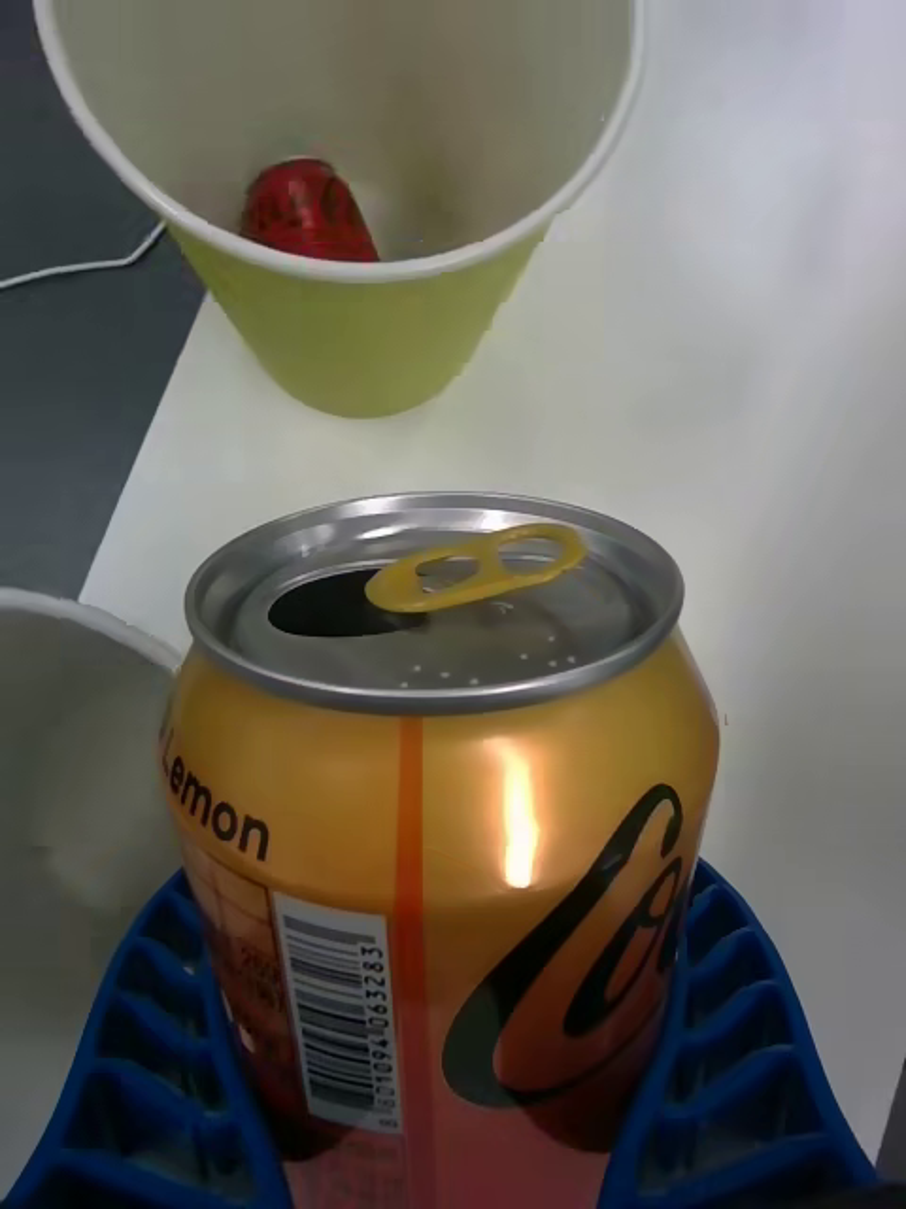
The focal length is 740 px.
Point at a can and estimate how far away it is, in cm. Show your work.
Location: (301, 208)
Endpoints: (248, 195), (363, 218)
Span in the image = sqrt((363 - 248)**2 + (218 - 195)**2) = 117 px
Actual span ~ 6.2 cm
Distance from the camera = focal length * actual span / span in the image = 740 * 6.2 / 117 = 39.2 cm
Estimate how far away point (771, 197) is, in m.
0.526
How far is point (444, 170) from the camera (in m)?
0.417
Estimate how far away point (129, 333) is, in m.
0.477
